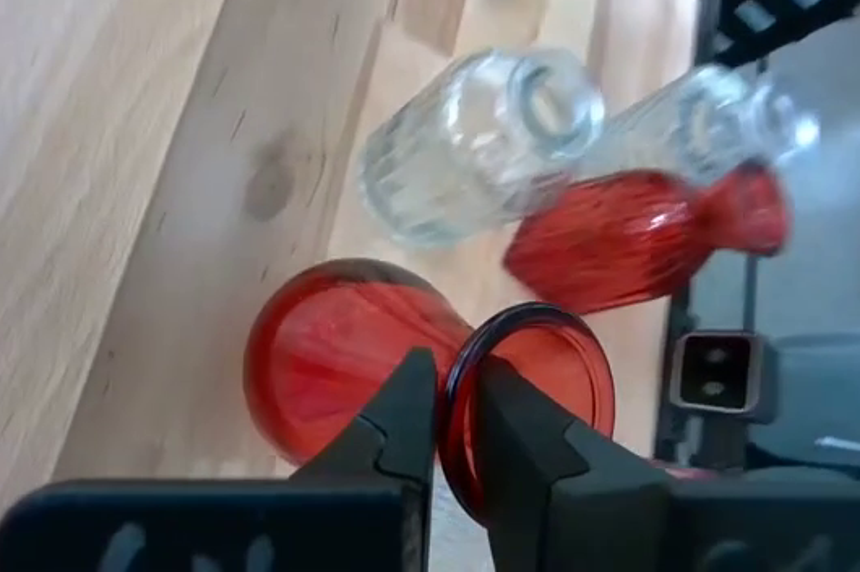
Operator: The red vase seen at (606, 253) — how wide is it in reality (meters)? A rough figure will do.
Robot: 0.06 m
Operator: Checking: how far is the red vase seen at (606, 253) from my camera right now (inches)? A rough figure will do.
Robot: 9 in
